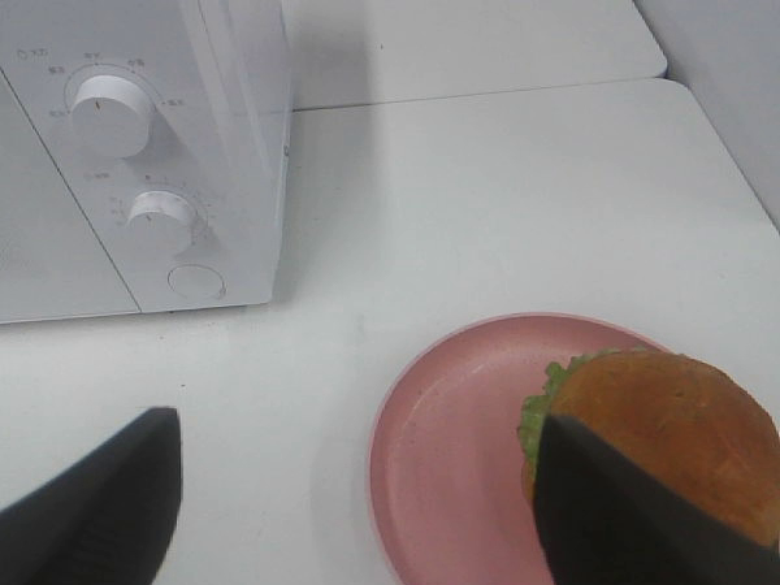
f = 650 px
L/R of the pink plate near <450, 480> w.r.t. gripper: right
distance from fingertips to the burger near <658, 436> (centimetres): 18.7
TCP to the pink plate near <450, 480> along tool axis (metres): 0.198
